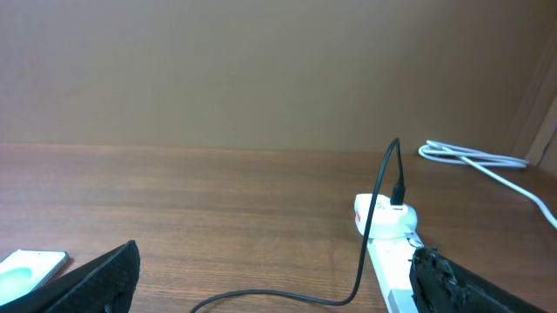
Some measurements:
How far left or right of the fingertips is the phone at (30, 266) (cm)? left by 27.9 cm
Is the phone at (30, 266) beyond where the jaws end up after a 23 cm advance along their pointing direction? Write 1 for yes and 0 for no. 0
